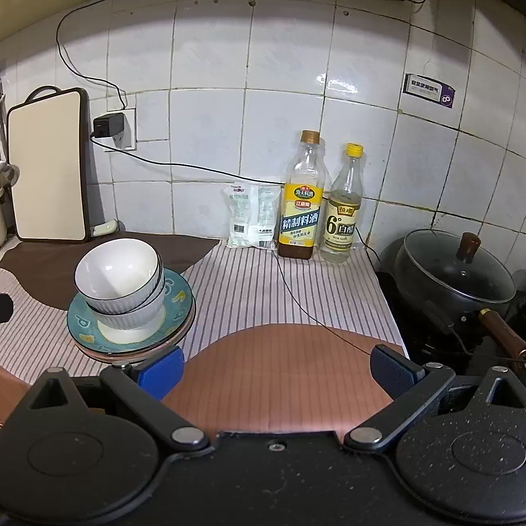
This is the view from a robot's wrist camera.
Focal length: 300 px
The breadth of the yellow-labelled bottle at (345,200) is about 6.6 cm.
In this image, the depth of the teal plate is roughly 38.3 cm.
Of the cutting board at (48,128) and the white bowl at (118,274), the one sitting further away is the cutting board.
